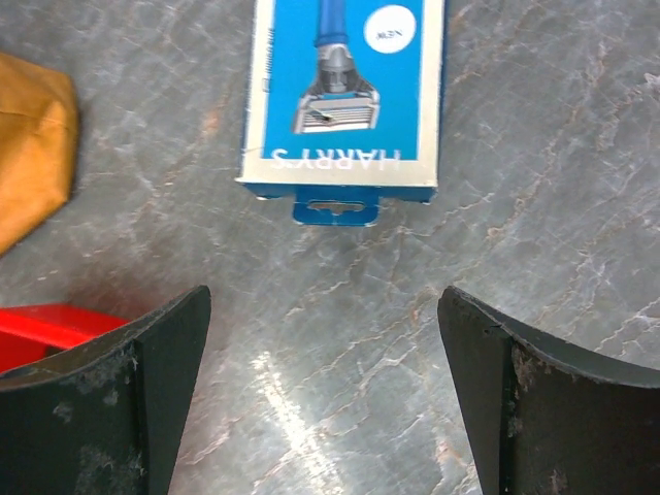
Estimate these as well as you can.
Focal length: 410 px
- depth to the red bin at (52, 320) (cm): 22.1
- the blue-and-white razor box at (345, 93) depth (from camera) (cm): 23.3
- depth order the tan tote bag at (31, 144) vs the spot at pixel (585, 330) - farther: tan tote bag at (31, 144)
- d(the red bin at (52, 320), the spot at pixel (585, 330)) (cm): 30.1
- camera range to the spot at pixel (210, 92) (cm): 28.1
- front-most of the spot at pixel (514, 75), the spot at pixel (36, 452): spot at pixel (36, 452)
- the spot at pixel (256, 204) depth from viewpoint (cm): 27.0
